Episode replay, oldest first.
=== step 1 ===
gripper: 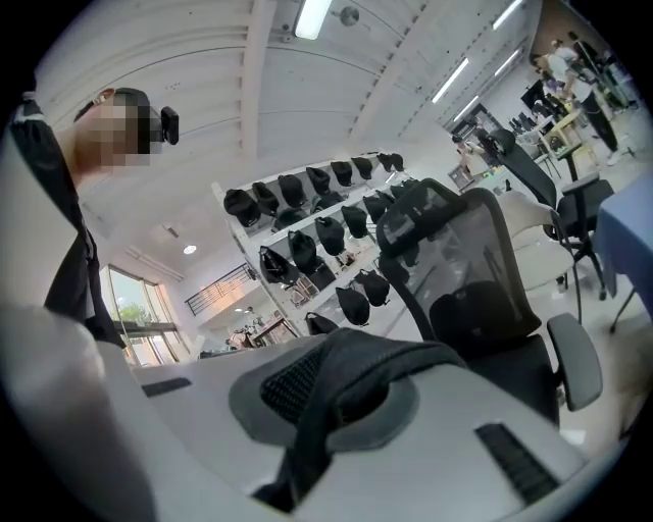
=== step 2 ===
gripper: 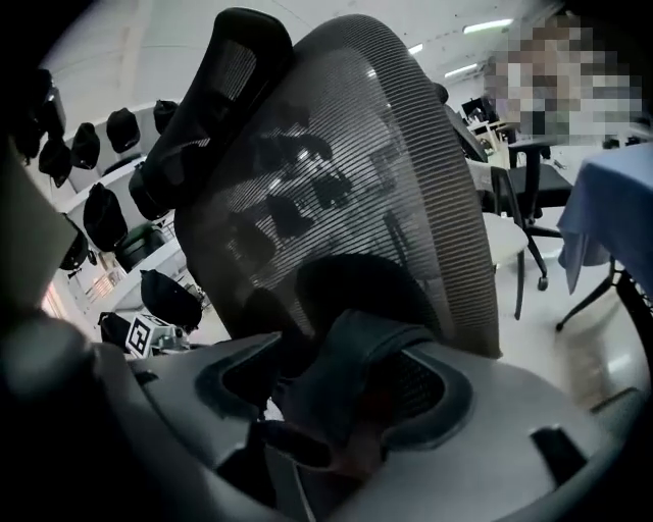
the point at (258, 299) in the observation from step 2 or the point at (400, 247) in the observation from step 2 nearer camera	point at (400, 247) in the observation from step 2
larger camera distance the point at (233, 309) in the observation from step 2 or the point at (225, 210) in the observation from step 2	point at (233, 309) in the observation from step 2
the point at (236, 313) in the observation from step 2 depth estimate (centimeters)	25.7
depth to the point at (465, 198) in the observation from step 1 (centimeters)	37.0
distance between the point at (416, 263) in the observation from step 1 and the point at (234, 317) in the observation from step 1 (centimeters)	708.3
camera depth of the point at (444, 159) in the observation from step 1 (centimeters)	360.7
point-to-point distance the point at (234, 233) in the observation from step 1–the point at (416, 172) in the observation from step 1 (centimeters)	555.2
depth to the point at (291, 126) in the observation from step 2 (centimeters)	13.5
